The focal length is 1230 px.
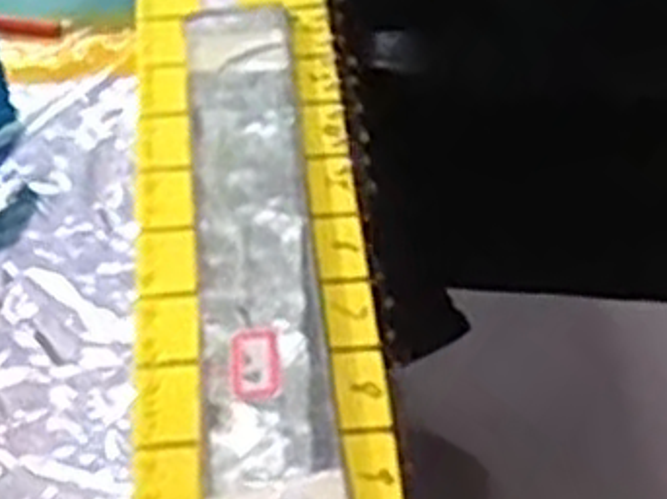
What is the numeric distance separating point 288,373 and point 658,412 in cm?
95.8

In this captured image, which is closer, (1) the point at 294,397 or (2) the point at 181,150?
(1) the point at 294,397

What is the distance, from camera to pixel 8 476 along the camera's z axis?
0.414 meters

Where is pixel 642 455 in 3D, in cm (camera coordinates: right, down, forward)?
(33.4, 22.3, 130.9)

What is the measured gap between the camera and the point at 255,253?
434mm

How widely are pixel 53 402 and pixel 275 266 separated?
0.091 metres

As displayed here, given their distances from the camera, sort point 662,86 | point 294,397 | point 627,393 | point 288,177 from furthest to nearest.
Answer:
point 627,393 → point 662,86 → point 288,177 → point 294,397

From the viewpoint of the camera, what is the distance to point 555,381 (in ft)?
4.218

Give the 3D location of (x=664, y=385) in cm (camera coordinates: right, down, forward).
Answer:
(34.2, 14.1, 125.4)

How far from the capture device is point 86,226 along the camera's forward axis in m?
0.495

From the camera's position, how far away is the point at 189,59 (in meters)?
0.514

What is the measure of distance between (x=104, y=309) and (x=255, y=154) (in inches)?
3.18

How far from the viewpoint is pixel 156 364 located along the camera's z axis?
0.412 metres

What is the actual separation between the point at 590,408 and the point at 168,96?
891 mm

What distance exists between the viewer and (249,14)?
531 mm

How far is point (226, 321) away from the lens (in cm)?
41.3

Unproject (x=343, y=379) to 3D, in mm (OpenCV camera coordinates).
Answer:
(3, 43, 402)

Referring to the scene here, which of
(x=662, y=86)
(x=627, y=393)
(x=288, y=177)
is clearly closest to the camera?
(x=288, y=177)

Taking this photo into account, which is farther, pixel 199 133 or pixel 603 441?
pixel 603 441

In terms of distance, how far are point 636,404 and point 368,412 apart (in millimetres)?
942

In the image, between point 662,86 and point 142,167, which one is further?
point 662,86

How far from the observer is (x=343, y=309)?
424mm

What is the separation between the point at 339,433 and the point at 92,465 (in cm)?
8.8
